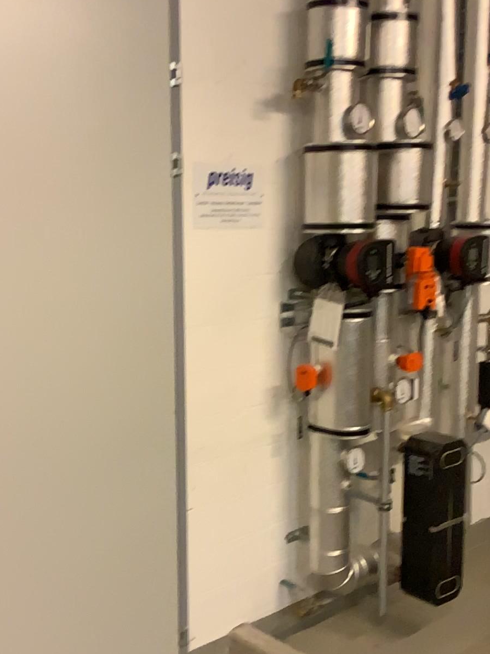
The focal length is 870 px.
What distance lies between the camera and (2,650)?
236 cm

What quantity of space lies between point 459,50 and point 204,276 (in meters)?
1.43

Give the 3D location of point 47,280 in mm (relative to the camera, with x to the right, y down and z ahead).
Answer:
(-528, -124, 2354)

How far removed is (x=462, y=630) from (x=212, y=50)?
88.0 inches

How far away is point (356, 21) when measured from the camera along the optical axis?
276 cm

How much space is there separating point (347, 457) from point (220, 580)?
61 cm

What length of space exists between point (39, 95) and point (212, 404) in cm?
109

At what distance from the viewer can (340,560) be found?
3099mm

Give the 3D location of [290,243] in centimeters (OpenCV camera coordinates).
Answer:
(15, -28, 297)

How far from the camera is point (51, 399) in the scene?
2398 mm

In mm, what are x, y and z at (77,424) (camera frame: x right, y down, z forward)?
(-475, 276, 2462)

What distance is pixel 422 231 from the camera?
305 cm

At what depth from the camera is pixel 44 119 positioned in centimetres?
230

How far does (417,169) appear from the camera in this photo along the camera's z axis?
296 centimetres

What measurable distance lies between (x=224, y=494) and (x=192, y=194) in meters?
1.00

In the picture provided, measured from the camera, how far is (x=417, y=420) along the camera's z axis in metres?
3.26

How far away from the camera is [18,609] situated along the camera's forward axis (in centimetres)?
239
